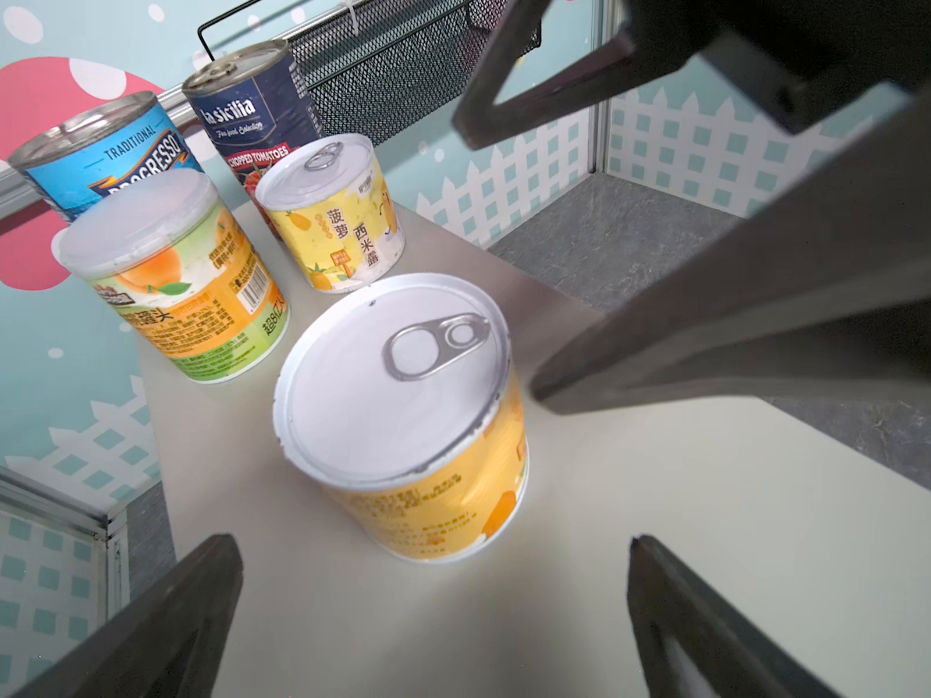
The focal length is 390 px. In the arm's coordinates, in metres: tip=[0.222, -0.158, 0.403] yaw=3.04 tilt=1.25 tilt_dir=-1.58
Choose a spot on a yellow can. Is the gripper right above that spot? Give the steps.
Yellow can: pixel (323, 195)
Spot straight below the gripper: (464, 608)
Gap right in the picture ≈ -0.051 m
Gap up in the picture ≈ 0.168 m
Picture right, in the arm's axes = (cos(yaw), sin(yaw)) = (cos(3.04), sin(3.04)) = (-0.995, 0.101)
Picture up, in the arm's axes = (-sin(yaw), cos(yaw)) = (-0.101, -0.995)
Move = gap right × picture right + gap up × picture up = -0.051 × (-0.995, 0.101) + 0.168 × (-0.101, -0.995) = (0.034, -0.172) m
Target = tip + move = (0.222, -0.158) + (0.034, -0.172) = (0.256, -0.330) m
Distance to move = √(0.034² + (-0.172)²) = 0.175 m
Lined up (within 0.02 m)? 0.175 ≥ 0.02, so no
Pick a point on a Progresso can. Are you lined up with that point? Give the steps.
Progresso can: pixel (117, 143)
Spot straight below the gripper: (464, 608)
Gap right in the picture ≈ -0.156 m
Gap up in the picture ≈ 0.191 m
Picture right, in the arm's axes = (cos(yaw), sin(yaw)) = (cos(3.04), sin(3.04)) = (-0.995, 0.101)
Picture up, in the arm's axes = (-sin(yaw), cos(yaw)) = (-0.101, -0.995)
Move = gap right × picture right + gap up × picture up = -0.156 × (-0.995, 0.101) + 0.191 × (-0.101, -0.995) = (0.136, -0.206) m
Target = tip + move = (0.222, -0.158) + (0.136, -0.206) = (0.358, -0.364) m
Distance to move = √(0.136² + (-0.206)²) = 0.247 m
Lined up (within 0.02 m)? 0.247 ≥ 0.02, so no
